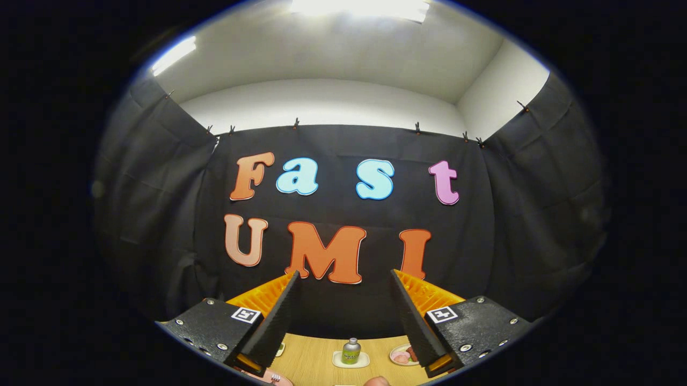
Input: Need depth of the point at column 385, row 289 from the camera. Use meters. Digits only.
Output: 0.670
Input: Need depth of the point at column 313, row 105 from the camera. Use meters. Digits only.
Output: 1.680
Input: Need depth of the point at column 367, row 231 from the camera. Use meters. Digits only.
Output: 0.747
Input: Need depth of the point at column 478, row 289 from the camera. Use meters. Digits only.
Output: 0.594
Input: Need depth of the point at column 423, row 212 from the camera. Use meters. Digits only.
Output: 0.746
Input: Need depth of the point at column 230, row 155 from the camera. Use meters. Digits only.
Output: 0.950
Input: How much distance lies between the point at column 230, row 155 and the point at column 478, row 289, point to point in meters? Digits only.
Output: 1.735
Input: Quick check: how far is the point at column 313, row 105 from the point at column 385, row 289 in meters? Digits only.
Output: 2.024
